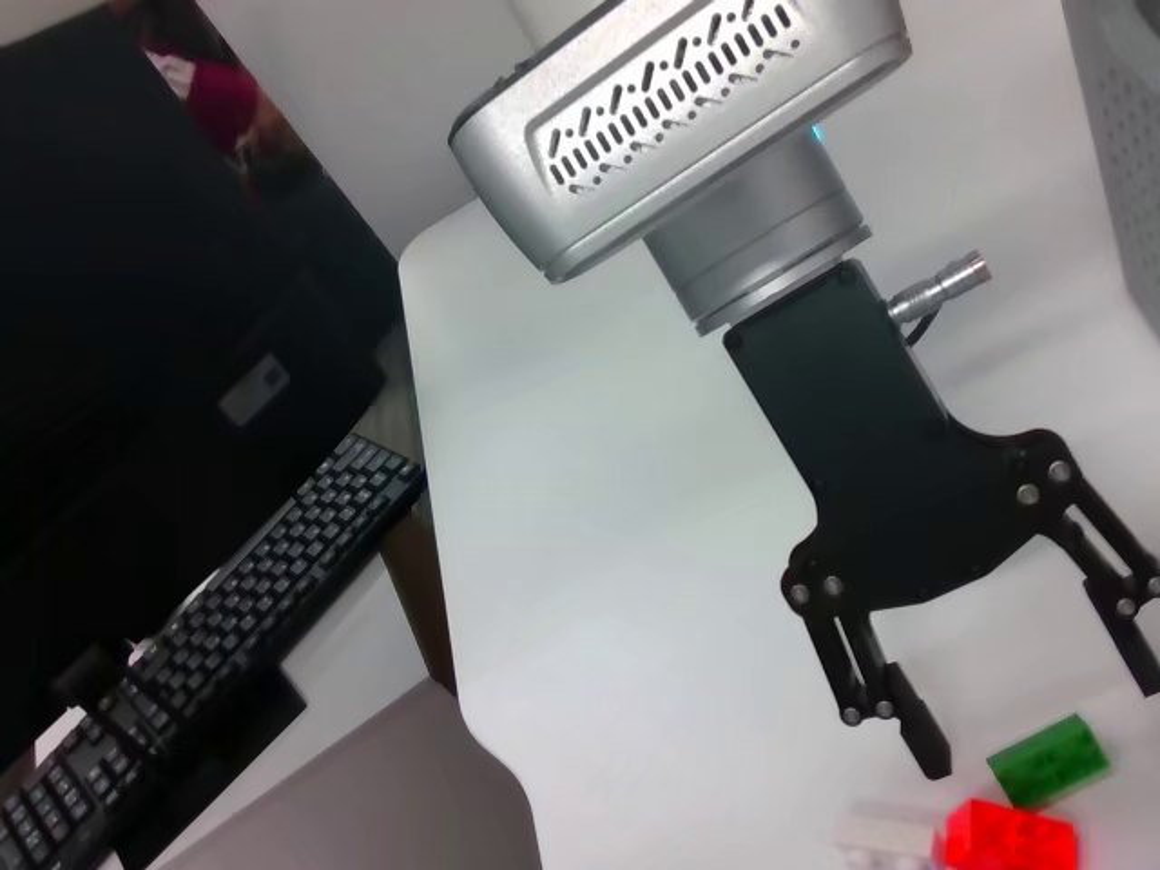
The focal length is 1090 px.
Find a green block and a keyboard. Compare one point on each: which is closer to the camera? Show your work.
Green block: pixel (1050, 758), depth ≈ 33.7 cm
Keyboard: pixel (220, 635), depth ≈ 87.3 cm
Depths: 33.7 < 87.3
Closer to the camera: green block
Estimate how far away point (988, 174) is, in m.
0.521
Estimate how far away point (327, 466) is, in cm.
95.2
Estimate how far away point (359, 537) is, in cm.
87.1
